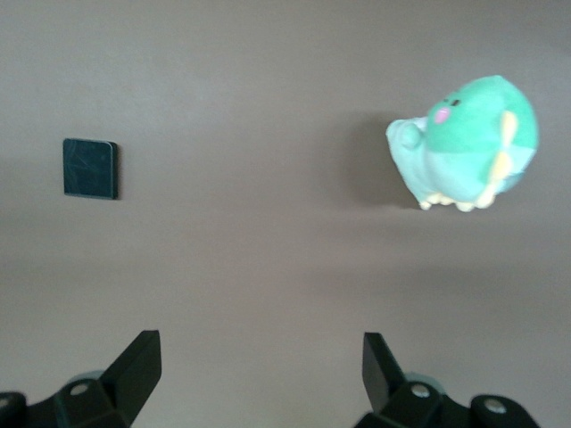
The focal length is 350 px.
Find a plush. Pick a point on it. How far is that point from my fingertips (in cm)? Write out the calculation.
Where the fingertips would meet: at (265, 341), depth ≈ 16.4 cm
Plush: at (460, 155), depth ≈ 34.2 cm
Ahead = object depth - fingertip depth = 34.2 - 16.4 = 17.8 cm
Right of the fingertips ≈ 18.3 cm
Down from the fingertips ≈ -11.9 cm
Total distance = sqrt(ahead^2 + right^2 + down^2) = sqrt(17.8^2 + 18.3^2 + (-11.9)^2) = 28.2 cm
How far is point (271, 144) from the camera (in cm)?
50.4
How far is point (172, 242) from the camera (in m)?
0.533
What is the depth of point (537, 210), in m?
0.522
